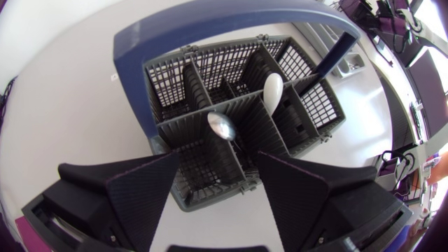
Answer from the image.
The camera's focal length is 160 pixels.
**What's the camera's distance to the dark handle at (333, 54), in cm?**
14.2 cm.

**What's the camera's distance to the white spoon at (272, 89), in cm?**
15.2 cm.

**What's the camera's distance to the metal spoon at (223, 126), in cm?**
13.9 cm.

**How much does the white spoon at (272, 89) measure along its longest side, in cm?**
4.2 cm.

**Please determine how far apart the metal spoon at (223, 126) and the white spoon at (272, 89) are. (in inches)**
2.5 in.

